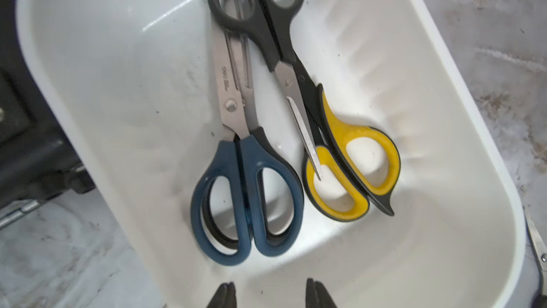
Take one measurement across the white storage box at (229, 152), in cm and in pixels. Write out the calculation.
True size ≈ 16.0 cm
Edge pixels: (114, 212), (443, 43)
Size in the image = √((443 − 114)² + (212 − 43)²) = 370 px
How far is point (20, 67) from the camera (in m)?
0.102
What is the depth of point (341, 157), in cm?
15.9
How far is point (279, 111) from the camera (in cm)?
16.6
